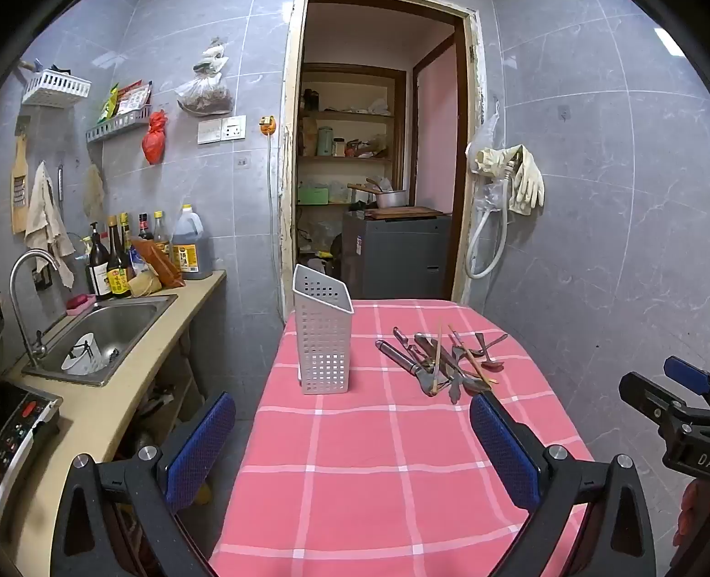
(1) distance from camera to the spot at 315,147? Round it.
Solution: I'd say 2.01 meters.
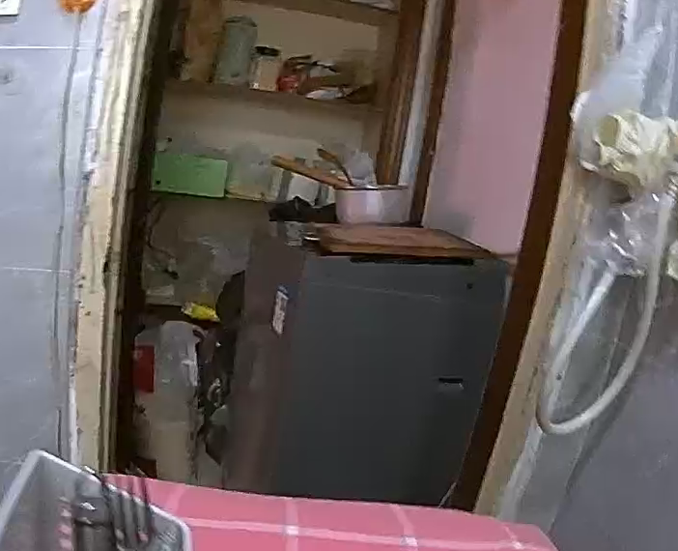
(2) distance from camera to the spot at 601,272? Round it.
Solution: I'd say 0.81 meters.
